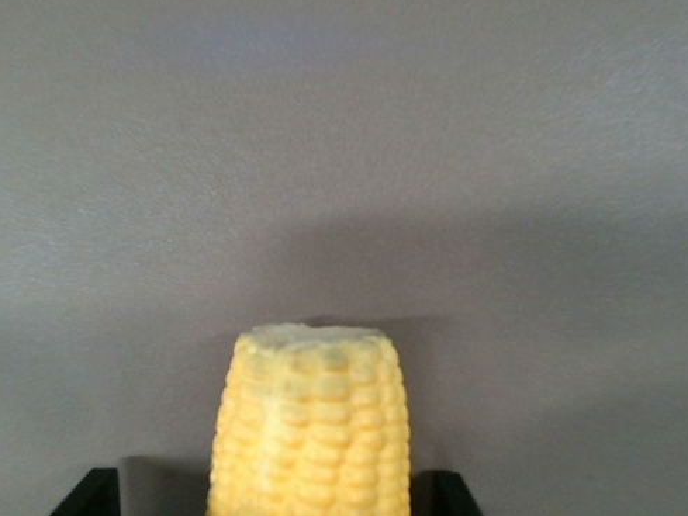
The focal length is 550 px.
Which is the more distant of the cob at x=311, y=470 and the spot at x=462, y=234? spot at x=462, y=234
Range to the spot at x=597, y=229 (cm)? 13.7
How far is the spot at x=622, y=442 from where the picture was taken (cm)? 13.9
Tell me the distance from the viewpoint to the spot at x=80, y=182. Use cm. 14.0
Which one is closer to the lens, the spot at x=479, y=159 or the spot at x=390, y=439, in this image? spot at x=390, y=439
I'm wondering how far the cob at x=311, y=470 is from the spot at x=80, y=182. Use cm. 9.5
the depth at the spot at x=546, y=20 (cm)? 13.6
